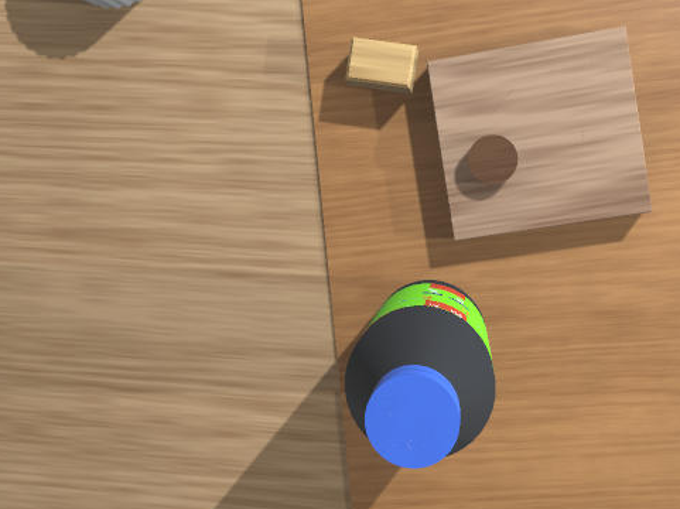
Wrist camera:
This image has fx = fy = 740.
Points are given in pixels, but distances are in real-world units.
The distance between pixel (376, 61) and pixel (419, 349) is 151 mm.
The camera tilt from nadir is 10 deg.
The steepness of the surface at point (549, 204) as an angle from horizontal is 0 deg.
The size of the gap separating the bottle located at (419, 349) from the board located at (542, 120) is 22 mm.
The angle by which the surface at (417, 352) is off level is 61 deg.
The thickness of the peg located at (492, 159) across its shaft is 23 mm.
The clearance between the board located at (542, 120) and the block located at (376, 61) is 5 mm.
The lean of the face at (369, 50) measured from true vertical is 89 deg.
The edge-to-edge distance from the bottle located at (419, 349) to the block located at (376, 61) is 92 mm.
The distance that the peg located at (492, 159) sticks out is 8 mm.
